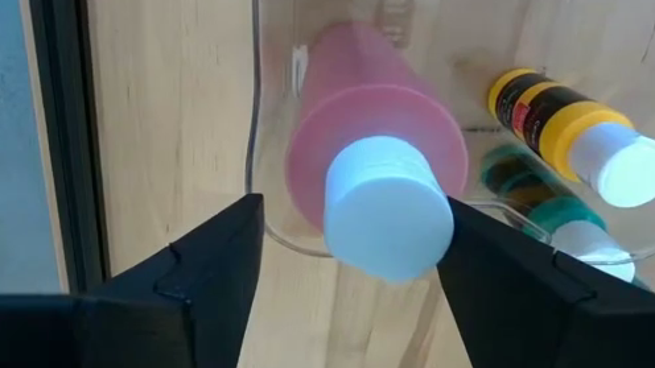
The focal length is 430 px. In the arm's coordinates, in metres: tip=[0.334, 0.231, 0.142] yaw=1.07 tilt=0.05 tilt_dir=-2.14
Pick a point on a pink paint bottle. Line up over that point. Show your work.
Pink paint bottle: at (371, 166)
Spot straight below the gripper: (345, 213)
Error right in the image ~ 0.004 m
Error up in the image ~ 0.019 m
Image right, in the arm's axes = (cos(yaw), sin(yaw)) = (cos(1.07), sin(1.07)) = (0.480, 0.877)
Image up, in the arm's axes = (-sin(yaw), cos(yaw)) = (-0.877, 0.480)
Move = error right * image right + error up * image up = 0.004 * (0.480, 0.877) + 0.019 * (-0.877, 0.480) = (-0.015, 0.013) m
Goal = tip + move = (0.334, 0.231) + (-0.015, 0.013) = (0.319, 0.244) m
Distance to move = sqrt((-0.015)**2 + 0.013**2) = 0.01985 m
Lined up before the move (within 0.02 m)? 0.01985 < 0.02, so yes
